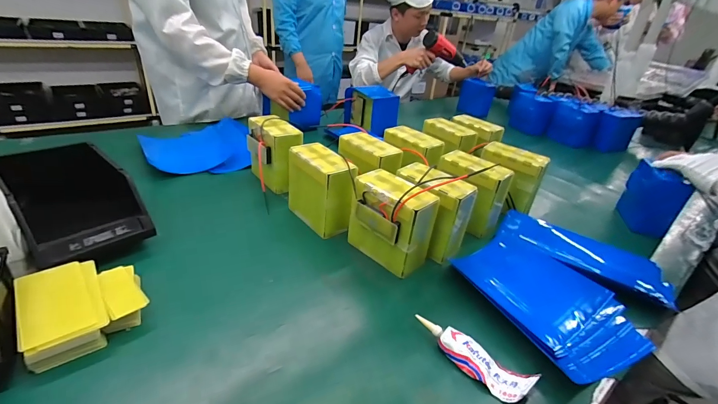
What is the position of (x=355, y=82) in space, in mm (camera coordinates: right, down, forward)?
(-16, -592, 1693)

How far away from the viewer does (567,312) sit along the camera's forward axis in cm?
56.8

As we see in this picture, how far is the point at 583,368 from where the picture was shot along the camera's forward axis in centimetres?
43.8

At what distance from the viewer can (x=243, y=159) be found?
907 mm

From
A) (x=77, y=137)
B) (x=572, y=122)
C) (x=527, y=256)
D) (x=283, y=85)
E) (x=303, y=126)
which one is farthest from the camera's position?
(x=572, y=122)

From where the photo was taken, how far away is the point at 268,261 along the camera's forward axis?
24.08 inches

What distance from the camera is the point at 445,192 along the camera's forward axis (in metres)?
0.600

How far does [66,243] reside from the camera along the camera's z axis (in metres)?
0.503

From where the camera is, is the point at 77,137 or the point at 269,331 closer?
the point at 269,331

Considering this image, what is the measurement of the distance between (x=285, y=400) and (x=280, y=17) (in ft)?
6.179

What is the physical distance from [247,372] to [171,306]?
0.555 ft

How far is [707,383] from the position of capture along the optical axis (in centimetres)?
66.2

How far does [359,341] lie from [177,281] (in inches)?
12.08

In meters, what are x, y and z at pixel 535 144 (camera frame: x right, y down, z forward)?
(0.840, -0.275, 1.624)

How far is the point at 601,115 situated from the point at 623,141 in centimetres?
18.7

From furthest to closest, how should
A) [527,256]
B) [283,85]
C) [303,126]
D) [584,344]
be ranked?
[303,126] → [283,85] → [527,256] → [584,344]

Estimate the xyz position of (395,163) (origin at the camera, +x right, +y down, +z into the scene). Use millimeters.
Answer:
(81, -84, 751)

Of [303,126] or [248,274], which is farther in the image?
[303,126]

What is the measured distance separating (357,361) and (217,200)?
52.0 centimetres

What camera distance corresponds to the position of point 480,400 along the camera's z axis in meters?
0.433

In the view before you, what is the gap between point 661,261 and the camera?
2.585 ft

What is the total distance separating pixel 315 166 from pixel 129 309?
1.176 feet

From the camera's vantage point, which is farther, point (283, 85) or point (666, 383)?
point (283, 85)
